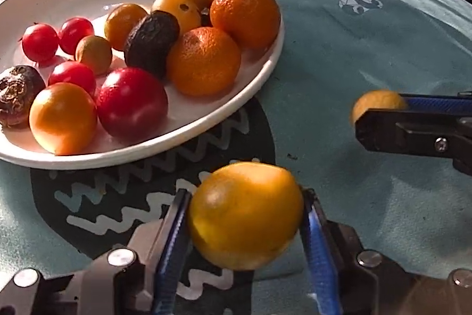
1. If someone denied that the smooth yellow lemon-like fruit at column 245, row 213 is nearer the camera than the red tomato at column 130, row 98, would they be wrong or right?
Wrong
2. Would light from a torch held at the red tomato at column 130, row 98 have to travel left or right across the picture to reach the smooth yellow lemon-like fruit at column 245, row 213?
Right
3. After a left-right flip of the picture, where would the smooth yellow lemon-like fruit at column 245, row 213 sit relative to the red tomato at column 130, row 98: left or right?
Left
4. If this image were a map with north pointing up, which of the red tomato at column 130, row 98 or the smooth yellow lemon-like fruit at column 245, row 213 would lie further north?
The red tomato
